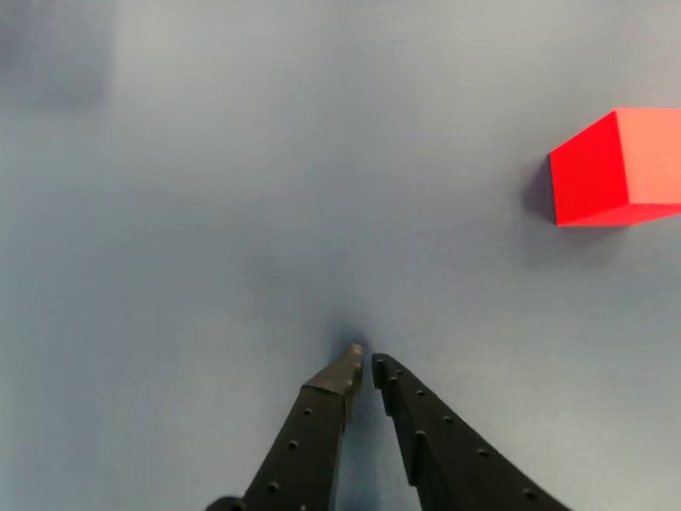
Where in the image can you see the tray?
Not found
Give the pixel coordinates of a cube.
(x=635, y=167)
